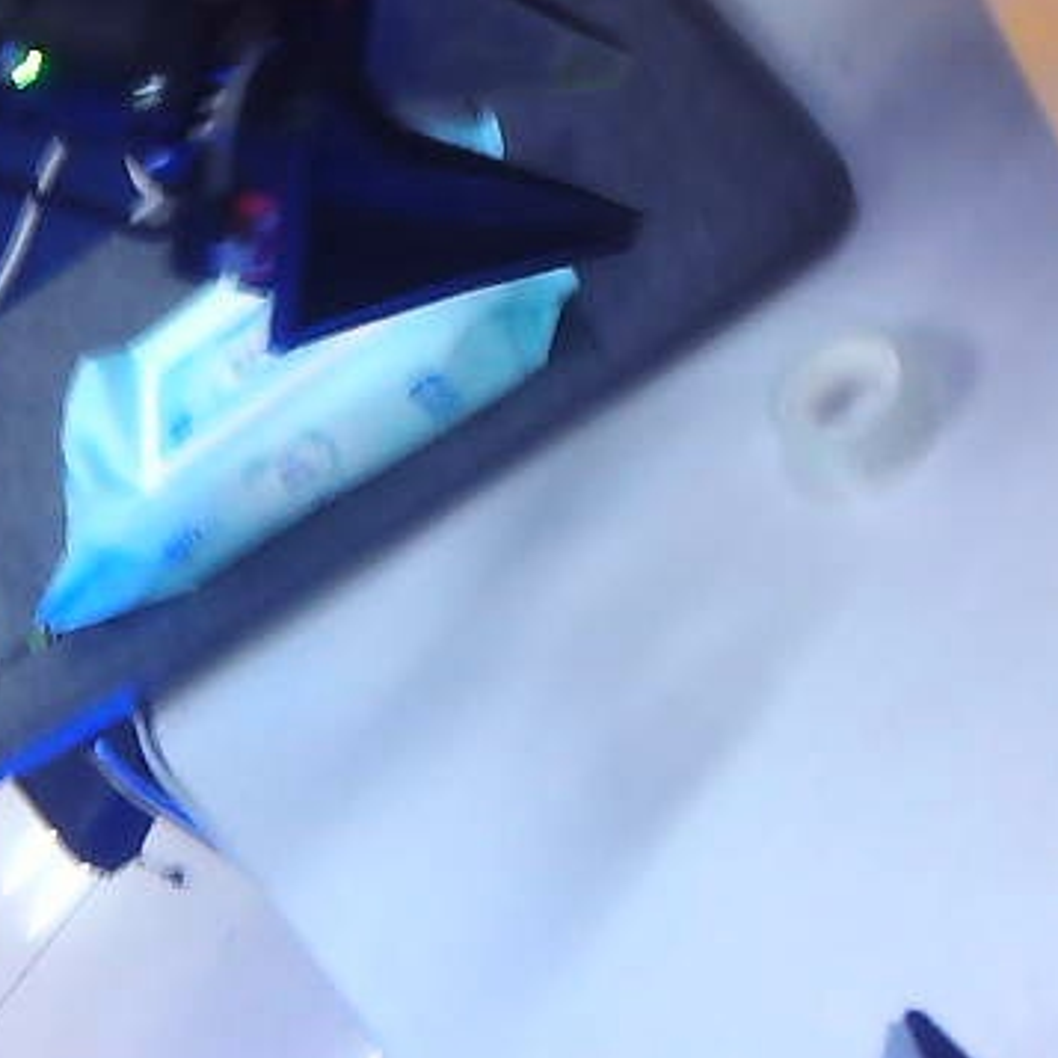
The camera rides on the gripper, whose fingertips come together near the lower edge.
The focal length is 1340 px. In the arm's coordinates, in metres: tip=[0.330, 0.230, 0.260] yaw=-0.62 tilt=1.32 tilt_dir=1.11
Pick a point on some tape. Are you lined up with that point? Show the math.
Tape: at (849, 398)
Going straight down, the gripper lands: below the picture
Offset right in the picture ~ -0.005 m
Offset up in the picture ~ 0.265 m
Picture right, in the arm's axes = (cos(yaw), sin(yaw)) = (cos(-0.62), sin(-0.62)) = (0.814, -0.581)
Picture up, in the arm's axes = (-sin(yaw), cos(yaw)) = (0.581, 0.814)
Move = offset right * picture right + offset up * picture up = -0.005 * (0.814, -0.581) + 0.265 * (0.581, 0.814) = (0.150, 0.219) m
New position = tip + move = (0.330, 0.230) + (0.150, 0.219) = (0.480, 0.449) m
Distance to move = sqrt(0.150**2 + 0.219**2) = 0.265 m
Lined up (within 0.02 m)? 0.265 >= 0.02, so no
